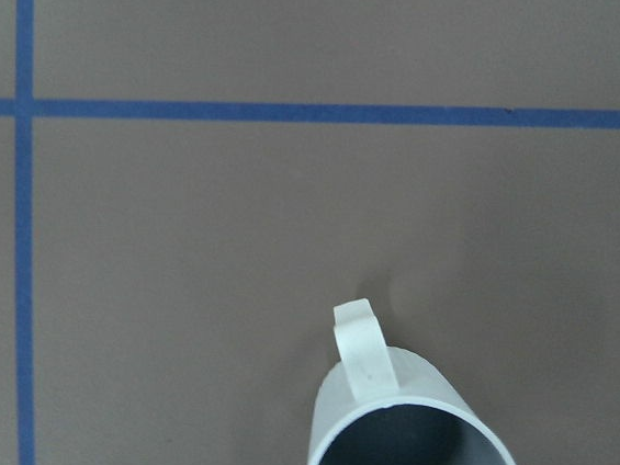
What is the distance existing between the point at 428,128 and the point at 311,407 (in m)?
0.166

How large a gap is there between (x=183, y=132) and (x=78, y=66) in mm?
70

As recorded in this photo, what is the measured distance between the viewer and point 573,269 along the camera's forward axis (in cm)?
27.4

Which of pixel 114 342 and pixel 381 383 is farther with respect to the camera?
pixel 114 342

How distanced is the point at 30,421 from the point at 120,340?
7.1 cm

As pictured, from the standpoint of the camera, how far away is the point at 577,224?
0.898 feet

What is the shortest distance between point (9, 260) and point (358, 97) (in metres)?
0.216

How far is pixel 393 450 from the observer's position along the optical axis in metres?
0.271

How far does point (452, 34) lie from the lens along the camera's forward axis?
277mm

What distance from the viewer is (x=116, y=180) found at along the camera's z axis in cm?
28.5

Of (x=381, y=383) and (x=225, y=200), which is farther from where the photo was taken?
(x=225, y=200)

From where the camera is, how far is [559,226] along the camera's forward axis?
0.900 ft

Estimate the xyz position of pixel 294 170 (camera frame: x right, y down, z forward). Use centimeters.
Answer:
(-0.8, -3.4, 28.1)

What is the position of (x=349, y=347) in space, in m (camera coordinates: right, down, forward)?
(0.017, 0.049, 0.216)

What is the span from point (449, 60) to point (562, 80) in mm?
61

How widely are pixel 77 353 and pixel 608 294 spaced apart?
294 mm

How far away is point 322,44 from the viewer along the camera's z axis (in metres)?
0.280

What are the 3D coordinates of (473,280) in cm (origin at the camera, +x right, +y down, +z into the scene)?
(8.8, 2.6, 27.6)

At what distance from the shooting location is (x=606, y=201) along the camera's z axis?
0.273 m

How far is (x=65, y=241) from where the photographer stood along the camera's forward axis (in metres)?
0.286
